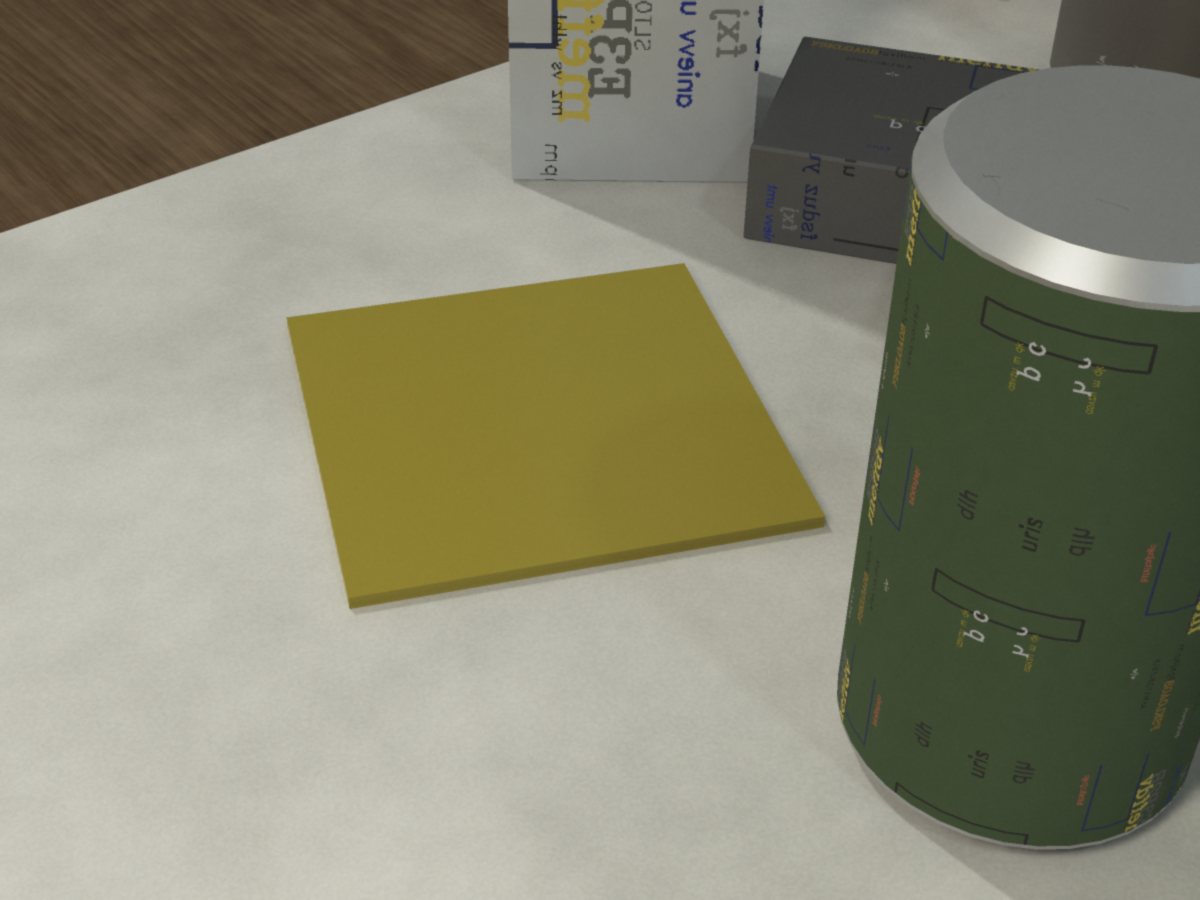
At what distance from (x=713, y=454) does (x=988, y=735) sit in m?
0.116

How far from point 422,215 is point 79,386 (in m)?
0.108

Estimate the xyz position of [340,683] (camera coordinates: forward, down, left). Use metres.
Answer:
(0.334, 0.045, 0.050)

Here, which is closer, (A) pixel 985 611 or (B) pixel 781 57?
(A) pixel 985 611

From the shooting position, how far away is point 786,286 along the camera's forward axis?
44.4 cm

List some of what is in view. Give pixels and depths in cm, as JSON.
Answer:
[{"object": "tile", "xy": [537, 433], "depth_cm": 39.0}]

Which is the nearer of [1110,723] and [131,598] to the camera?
[1110,723]

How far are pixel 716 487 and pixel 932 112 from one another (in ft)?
0.467

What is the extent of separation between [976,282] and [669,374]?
171 mm

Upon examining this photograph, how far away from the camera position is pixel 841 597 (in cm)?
35.5

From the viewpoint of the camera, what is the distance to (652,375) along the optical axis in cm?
40.8

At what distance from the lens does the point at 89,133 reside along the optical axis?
182.3 cm

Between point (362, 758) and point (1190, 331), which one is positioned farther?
point (362, 758)

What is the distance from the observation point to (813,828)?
1.011 ft

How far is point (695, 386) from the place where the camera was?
1.328 feet

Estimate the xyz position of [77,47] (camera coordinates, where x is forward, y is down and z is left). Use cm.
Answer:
(198.0, -46.2, 60.0)

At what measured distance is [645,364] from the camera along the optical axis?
1.350ft

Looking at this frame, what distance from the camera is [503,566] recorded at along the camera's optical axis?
14.01 inches
